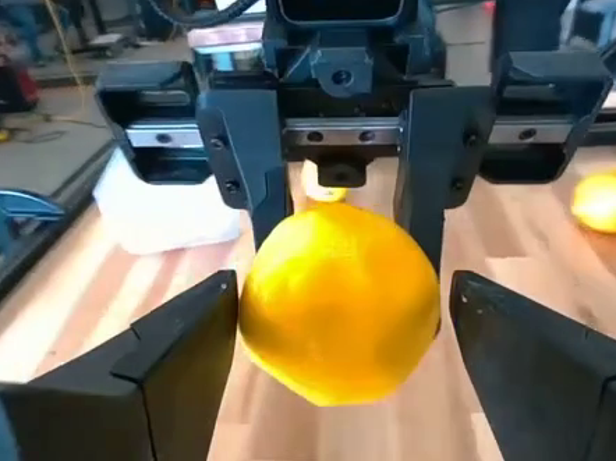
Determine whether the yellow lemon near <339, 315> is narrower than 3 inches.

yes

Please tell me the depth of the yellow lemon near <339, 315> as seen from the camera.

Approximately 3.7 inches.

